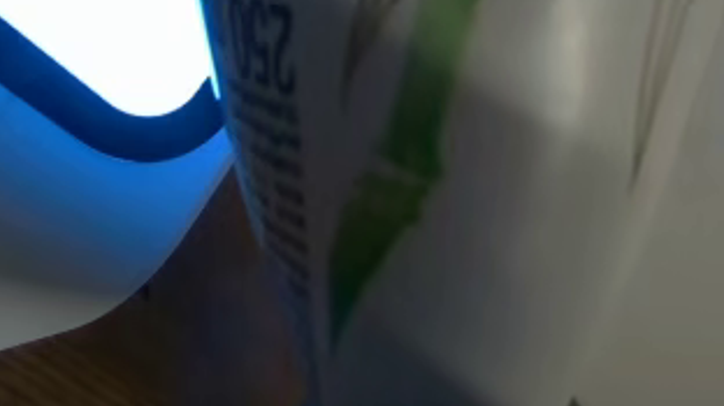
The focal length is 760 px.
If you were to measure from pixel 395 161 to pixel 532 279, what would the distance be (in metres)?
0.015

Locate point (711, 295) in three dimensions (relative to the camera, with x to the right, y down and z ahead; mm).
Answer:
(129, 34, 272)

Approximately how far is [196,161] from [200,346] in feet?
0.296

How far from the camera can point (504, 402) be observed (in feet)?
0.218

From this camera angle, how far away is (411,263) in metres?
0.062

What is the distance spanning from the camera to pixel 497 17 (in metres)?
0.053

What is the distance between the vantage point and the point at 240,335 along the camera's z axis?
20.7 centimetres

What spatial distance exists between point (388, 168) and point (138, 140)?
6.2cm

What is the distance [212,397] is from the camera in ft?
0.648

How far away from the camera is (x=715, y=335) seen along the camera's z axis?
0.289 meters

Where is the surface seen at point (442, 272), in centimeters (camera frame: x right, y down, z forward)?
(0.7, 0.6, 6.2)

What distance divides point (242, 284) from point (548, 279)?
0.154 m

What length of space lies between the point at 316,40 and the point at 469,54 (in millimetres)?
12

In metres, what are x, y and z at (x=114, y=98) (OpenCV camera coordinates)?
(-0.034, -0.015, 0.107)

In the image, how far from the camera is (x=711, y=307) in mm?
277

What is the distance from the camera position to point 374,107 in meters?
0.058

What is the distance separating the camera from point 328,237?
0.065 meters
